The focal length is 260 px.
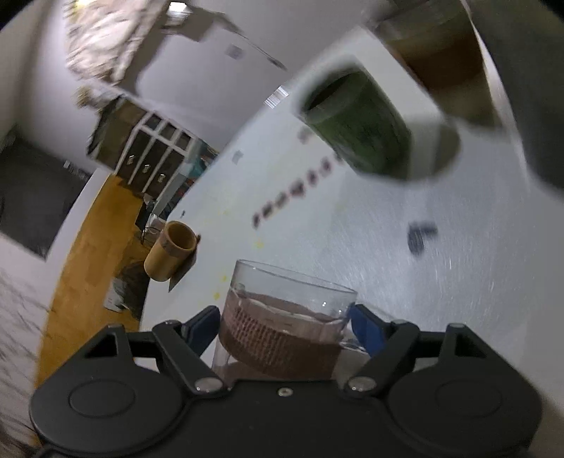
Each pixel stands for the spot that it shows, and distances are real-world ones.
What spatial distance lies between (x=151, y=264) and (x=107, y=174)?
4.221ft

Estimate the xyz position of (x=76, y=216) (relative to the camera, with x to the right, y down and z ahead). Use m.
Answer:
(-1.143, -0.152, 1.070)

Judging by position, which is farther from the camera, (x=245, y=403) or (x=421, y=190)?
(x=421, y=190)

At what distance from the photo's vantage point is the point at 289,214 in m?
0.298

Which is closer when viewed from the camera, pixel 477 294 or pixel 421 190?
pixel 477 294

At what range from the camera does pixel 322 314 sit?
113 millimetres

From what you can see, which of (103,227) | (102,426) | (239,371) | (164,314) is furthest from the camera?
(103,227)

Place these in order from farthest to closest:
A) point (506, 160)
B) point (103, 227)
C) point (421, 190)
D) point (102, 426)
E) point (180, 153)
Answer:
point (103, 227) → point (180, 153) → point (421, 190) → point (506, 160) → point (102, 426)

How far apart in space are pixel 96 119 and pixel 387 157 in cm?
150.1

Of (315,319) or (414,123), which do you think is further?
(414,123)

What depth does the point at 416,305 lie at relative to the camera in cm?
15.1

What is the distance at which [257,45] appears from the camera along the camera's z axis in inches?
34.18

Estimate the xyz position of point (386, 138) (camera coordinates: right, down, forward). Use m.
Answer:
(0.081, -0.086, 0.191)

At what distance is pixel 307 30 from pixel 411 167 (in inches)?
40.48

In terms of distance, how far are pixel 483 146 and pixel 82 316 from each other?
1384 millimetres

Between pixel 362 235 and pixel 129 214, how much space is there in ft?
4.932

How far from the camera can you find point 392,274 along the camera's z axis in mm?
174

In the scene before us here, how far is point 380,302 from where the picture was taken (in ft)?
0.565

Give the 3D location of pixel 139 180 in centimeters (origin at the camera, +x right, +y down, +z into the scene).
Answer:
(-74.0, -32.1, 113.0)

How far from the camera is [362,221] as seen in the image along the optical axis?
0.215m

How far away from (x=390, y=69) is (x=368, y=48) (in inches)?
4.64

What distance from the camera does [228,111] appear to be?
1.126 metres

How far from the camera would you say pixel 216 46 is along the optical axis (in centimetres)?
85.1
